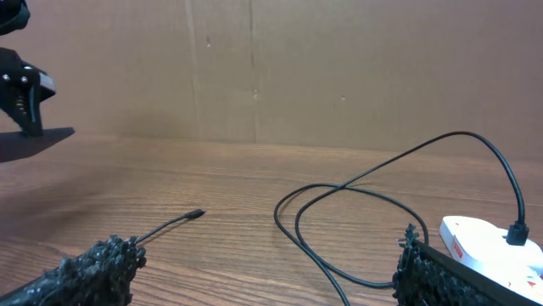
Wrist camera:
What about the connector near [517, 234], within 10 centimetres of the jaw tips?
no
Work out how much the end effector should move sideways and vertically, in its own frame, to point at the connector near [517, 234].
right: 23.6 centimetres, down: 10.8 centimetres
